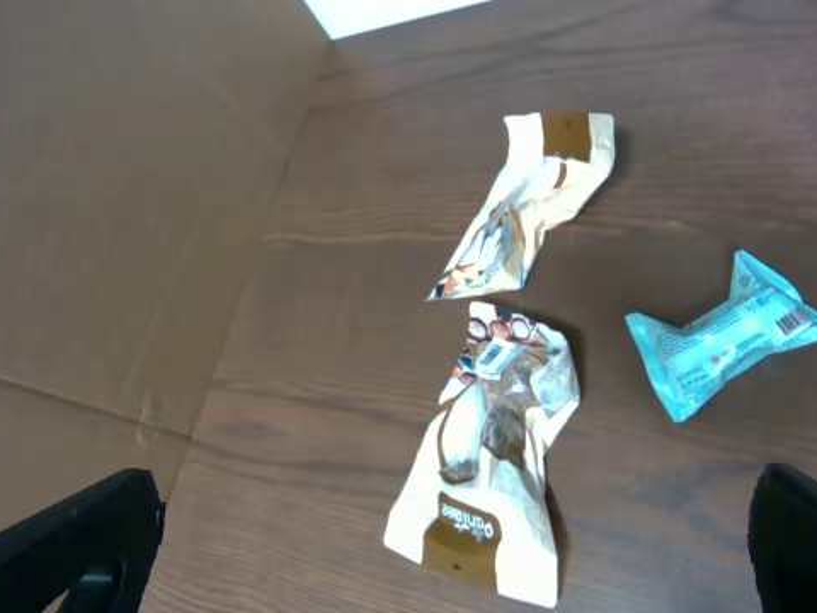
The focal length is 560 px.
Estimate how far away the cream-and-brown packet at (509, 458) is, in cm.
42.6
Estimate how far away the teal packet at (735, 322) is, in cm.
37.4
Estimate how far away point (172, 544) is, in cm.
57.9
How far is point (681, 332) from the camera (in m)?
0.41
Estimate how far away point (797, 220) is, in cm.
43.0
